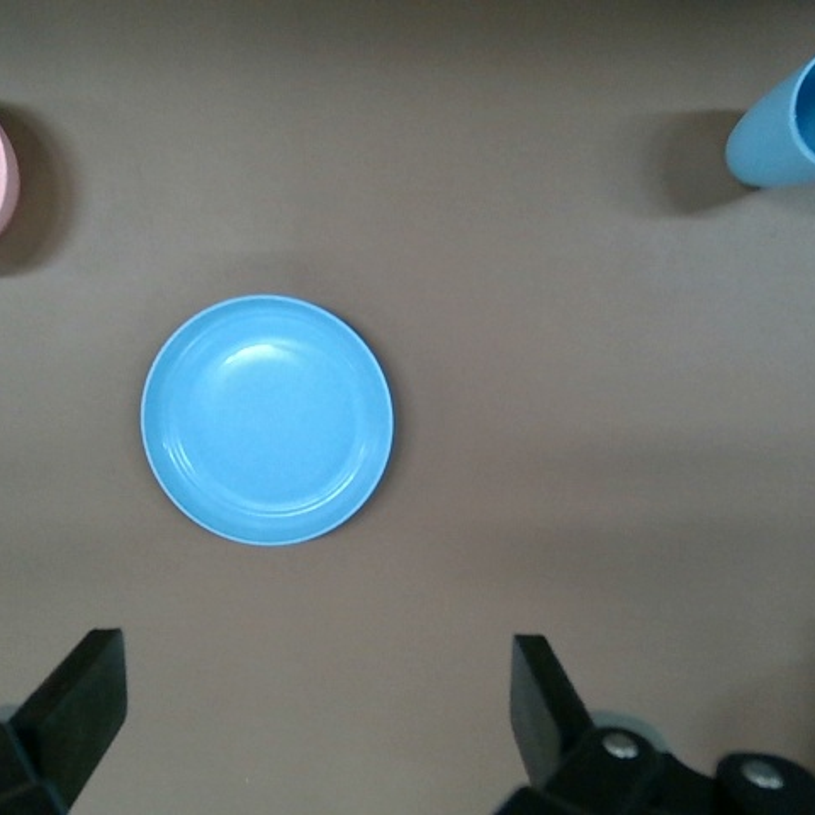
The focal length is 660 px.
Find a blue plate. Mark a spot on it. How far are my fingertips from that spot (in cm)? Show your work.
Where the fingertips would meet: pixel (324, 649), depth ~ 16.4 cm
Blue plate: pixel (269, 420), depth ~ 53.5 cm
Ahead = object depth - fingertip depth = 53.5 - 16.4 = 37.1 cm
Right of the fingertips ~ -6.9 cm
Down from the fingertips ~ -5.2 cm
Total distance = sqrt(ahead**2 + right**2 + down**2) = sqrt(37.1**2 + (-6.9)**2 + (-5.2)**2) = 38.1 cm
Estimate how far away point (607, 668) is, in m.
0.557
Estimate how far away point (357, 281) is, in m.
0.523
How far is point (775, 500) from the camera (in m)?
0.535
